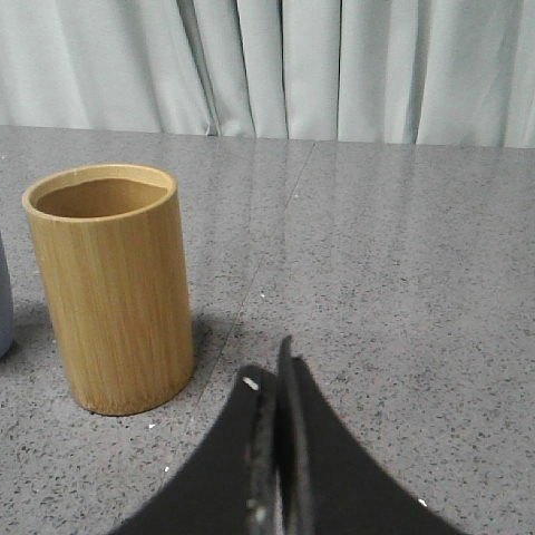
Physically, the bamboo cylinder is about 151 mm in length.
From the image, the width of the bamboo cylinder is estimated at 76 mm.
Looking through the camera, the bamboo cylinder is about 271 mm away.
